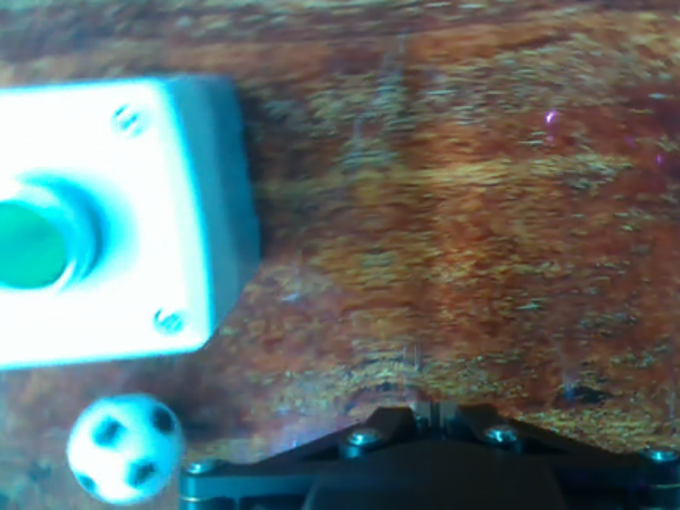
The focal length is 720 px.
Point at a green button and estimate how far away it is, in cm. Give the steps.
Position in the image: (13, 240)
Edge pixels: (2, 285), (29, 206)
Size in pixels = sqrt((29 - 2)^2 + (285 - 206)^2) = 83 px
Actual size ≈ 2.0 cm
Distance from the camera = focal length * actual size / size in pixels = 720 * 2.0 / 83 = 17.3 cm
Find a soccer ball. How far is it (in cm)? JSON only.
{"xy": [126, 444], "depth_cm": 23.5}
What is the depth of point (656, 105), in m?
0.254
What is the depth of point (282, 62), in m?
0.242
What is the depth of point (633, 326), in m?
0.272
